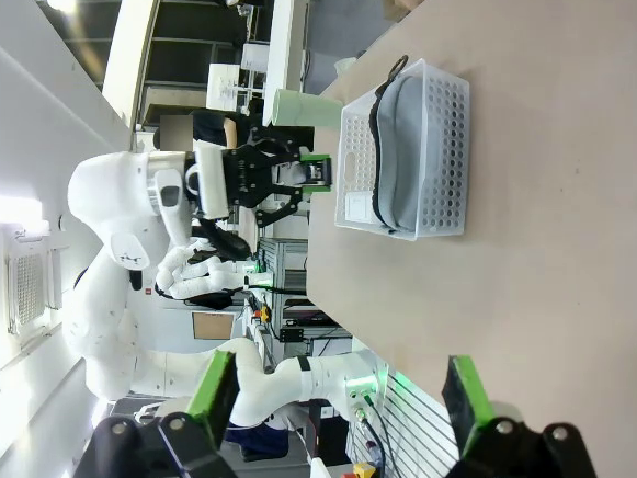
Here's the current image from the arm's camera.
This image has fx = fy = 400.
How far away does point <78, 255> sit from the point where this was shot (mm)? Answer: roughly 3600 mm
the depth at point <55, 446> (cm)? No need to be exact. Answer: roughly 250 cm
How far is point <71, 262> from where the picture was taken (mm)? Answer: roughly 3416 mm
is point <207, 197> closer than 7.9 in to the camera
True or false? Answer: false
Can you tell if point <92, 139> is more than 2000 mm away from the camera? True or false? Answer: true
